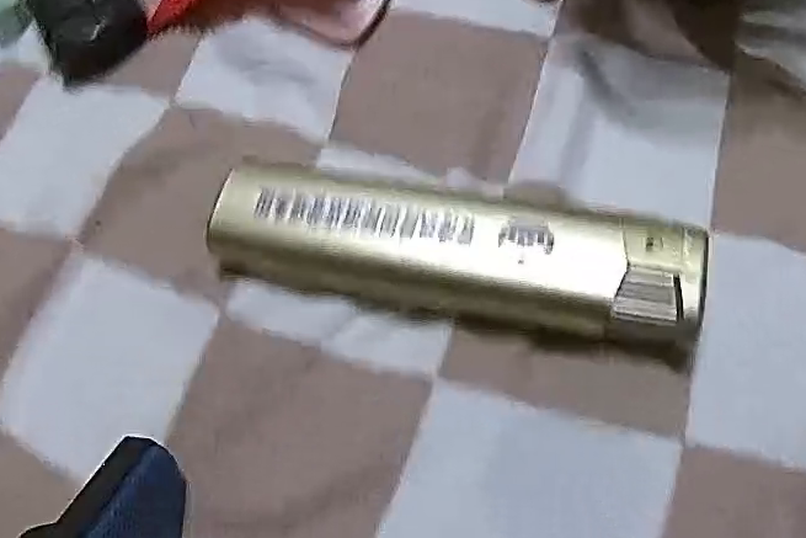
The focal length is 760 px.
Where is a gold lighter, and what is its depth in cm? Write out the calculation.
Pixel: (624, 277)
Edge pixels: (211, 219), (703, 289)
Span in pixels = √((703 - 211)² + (289 - 219)²) = 497 px
Real span ≈ 8.1 cm
Depth = focal length · real span / span in pixels = 760 · 8.1 / 497 = 12.4 cm
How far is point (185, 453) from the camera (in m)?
0.110
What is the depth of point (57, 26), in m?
0.148
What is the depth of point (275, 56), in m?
0.152
